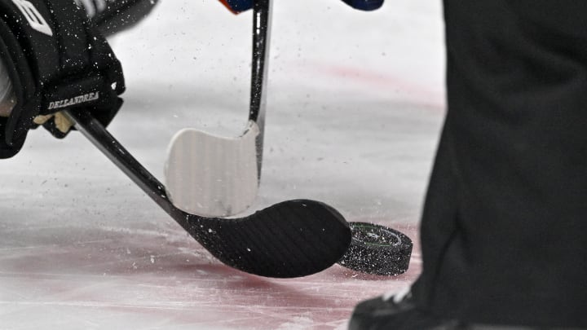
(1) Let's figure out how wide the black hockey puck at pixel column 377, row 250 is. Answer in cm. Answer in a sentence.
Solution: The black hockey puck at pixel column 377, row 250 is approximately 6 centimetres in width.
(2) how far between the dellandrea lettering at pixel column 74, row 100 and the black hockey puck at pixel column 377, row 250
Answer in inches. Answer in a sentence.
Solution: Going straight from the dellandrea lettering at pixel column 74, row 100 to the black hockey puck at pixel column 377, row 250 covers 13 inches.
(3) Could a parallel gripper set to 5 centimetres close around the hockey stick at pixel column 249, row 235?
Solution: No
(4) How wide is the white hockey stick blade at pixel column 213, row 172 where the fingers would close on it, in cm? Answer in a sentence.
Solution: The physical width of the white hockey stick blade at pixel column 213, row 172 comes out to 8 centimetres.
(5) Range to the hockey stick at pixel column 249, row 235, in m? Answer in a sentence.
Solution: Seen from the camera, the hockey stick at pixel column 249, row 235 lies at a depth of 1.38 metres.
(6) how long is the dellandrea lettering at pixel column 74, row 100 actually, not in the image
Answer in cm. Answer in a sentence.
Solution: In the real world, the longest dimension of the dellandrea lettering at pixel column 74, row 100 is about 5 centimetres.
